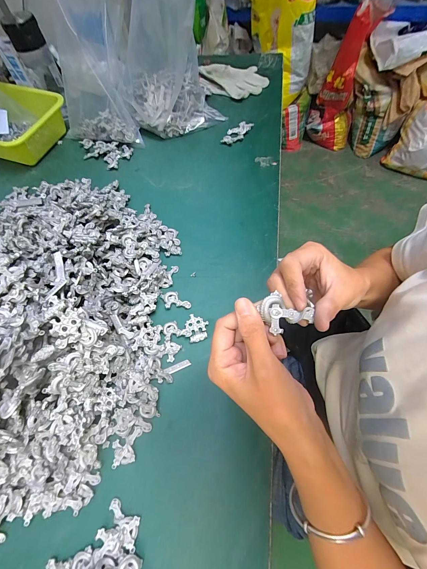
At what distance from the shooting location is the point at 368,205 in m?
1.48

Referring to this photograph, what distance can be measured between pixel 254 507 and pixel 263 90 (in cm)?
86.2

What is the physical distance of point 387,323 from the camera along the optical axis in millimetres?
261

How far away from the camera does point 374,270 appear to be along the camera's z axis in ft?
1.00

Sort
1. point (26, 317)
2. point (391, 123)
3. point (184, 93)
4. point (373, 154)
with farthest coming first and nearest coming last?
1. point (373, 154)
2. point (391, 123)
3. point (184, 93)
4. point (26, 317)

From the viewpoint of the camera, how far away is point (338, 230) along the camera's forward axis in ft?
4.66

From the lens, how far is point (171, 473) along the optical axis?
29.5 centimetres

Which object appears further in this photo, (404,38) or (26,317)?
(404,38)

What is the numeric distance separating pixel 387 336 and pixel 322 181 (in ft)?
5.25

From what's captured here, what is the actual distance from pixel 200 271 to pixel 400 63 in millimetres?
1726

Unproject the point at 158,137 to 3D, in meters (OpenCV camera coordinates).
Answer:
(-0.133, -0.351, 0.608)

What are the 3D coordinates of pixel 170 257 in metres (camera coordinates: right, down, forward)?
(-0.078, -0.047, 0.442)

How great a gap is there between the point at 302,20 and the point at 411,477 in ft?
6.10

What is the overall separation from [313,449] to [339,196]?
164.9cm

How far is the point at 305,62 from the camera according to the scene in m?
1.48

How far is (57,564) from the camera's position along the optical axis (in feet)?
0.83

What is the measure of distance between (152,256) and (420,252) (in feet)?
1.17

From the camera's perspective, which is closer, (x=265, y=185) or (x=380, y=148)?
(x=265, y=185)

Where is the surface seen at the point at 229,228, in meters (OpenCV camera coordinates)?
(0.028, -0.104, 0.475)

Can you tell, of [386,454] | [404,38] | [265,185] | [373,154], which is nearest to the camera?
[386,454]

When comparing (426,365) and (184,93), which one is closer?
(426,365)

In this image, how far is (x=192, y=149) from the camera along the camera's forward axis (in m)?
0.57

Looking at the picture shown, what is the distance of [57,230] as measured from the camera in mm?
365
